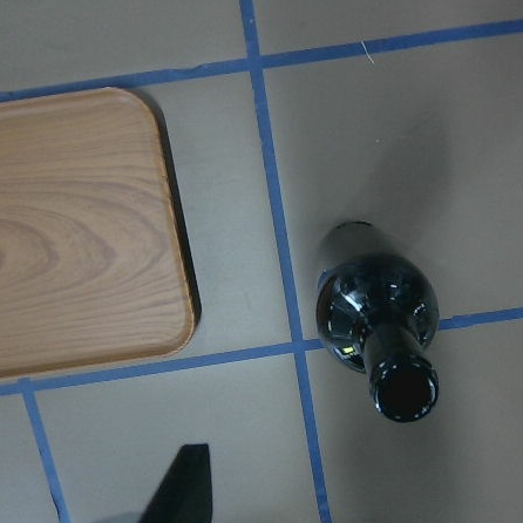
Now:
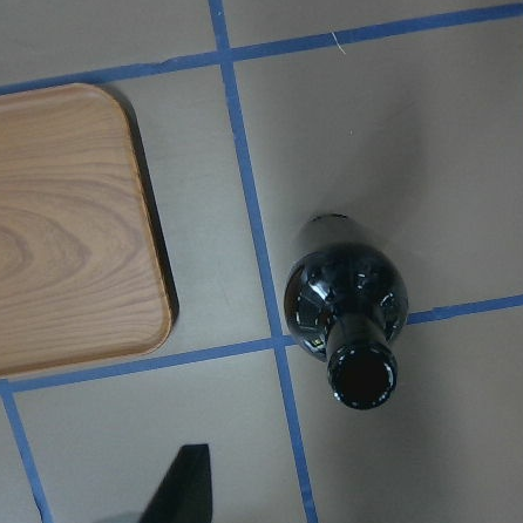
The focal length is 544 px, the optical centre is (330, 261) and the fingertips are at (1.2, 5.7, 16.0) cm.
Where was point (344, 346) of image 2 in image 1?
[385, 360]
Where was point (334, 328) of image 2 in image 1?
[370, 340]
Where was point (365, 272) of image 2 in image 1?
[397, 283]
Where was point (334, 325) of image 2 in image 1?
[370, 336]
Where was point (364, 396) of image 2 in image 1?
[406, 410]
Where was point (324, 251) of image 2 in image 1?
[356, 262]
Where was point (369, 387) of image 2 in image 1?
[411, 401]
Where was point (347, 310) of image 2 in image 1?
[382, 321]
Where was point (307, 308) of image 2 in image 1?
[341, 318]
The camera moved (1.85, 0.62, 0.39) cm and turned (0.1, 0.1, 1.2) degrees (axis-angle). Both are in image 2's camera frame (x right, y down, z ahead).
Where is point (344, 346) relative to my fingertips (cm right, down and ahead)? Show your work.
In image 1: (385, 360)
Lens distortion: small
With the camera's turn undone = (385, 360) rotated by (-0.1, -0.1, -1.2) degrees = (386, 360)
Disparity in x = 386 - 344 = 42 px
Pixels from centre = 386 - 330 = 56 px
Depth = (focal length * move right - pixels from centre * move ahead) / disparity = (544 * 1.85 - 56 * 0.39) / 42 = (1006.4 - 21.84) / 42 = 984.56 / 42 = 23.4 cm
Right of the camera = (x - centre x) * depth / focal length = (344 - 330) * 23.4 / 544 = 0.6 cm
Down from the camera = (y - centre y) * depth / focal length = (346 - 261) * 23.4 / 544 = 3.7 cm
Offset = (right, down, depth) - fingertips = (0.6, 3.7, 23.4) - (1.2, 5.7, 16.0) = (-0.6, -2.0, 7.4) cm
If I closed now, would that point be between the fingertips? no
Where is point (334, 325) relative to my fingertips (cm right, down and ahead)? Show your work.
In image 1: (370, 336)
Lens distortion: small
With the camera's turn undone = (370, 336) rotated by (-0.1, -0.1, -1.2) degrees = (371, 336)
Disparity in x = 371 - 334 = 37 px
Pixels from centre = 371 - 330 = 41 px
Depth = (focal length * move right - pixels from centre * move ahead) / disparity = (544 * 1.85 - 41 * 0.39) / 37 = (1006.4 - 15.99) / 37 = 990.41 / 37 = 26.8 cm
Right of the camera = (x - centre x) * depth / focal length = (334 - 330) * 26.8 / 544 = 0.2 cm
Down from the camera = (y - centre y) * depth / focal length = (325 - 261) * 26.8 / 544 = 3.2 cm
Offset = (right, down, depth) - fingertips = (0.2, 3.2, 26.8) - (1.2, 5.7, 16.0) = (-1.0, -2.5, 10.8) cm
If I closed now, would that point be between the fingertips? no
